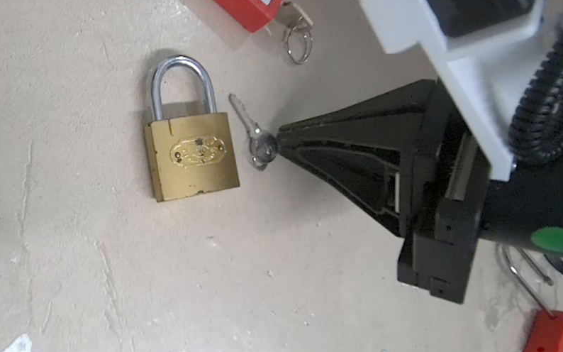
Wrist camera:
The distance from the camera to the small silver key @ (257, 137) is twelve inches.
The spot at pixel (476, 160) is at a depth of nine inches.
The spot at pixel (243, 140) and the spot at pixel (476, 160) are four inches apart.
